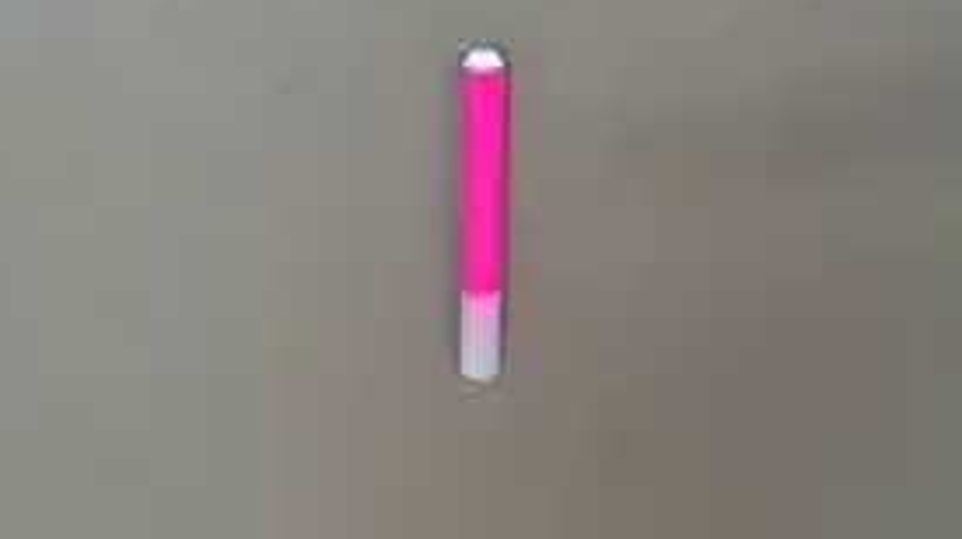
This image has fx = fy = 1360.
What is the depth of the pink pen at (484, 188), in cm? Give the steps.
Physical span: about 13.5 cm
Opposite edges: (480, 380), (487, 51)
Span in pixels = sqrt((487 - 480)^2 + (380 - 51)^2) = 329 px
Distance from the camera = focal length * physical span / span in pixels = 1360 * 13.5 / 329 = 55.8 cm
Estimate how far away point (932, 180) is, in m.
0.548
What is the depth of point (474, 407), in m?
0.566
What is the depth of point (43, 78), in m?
0.525
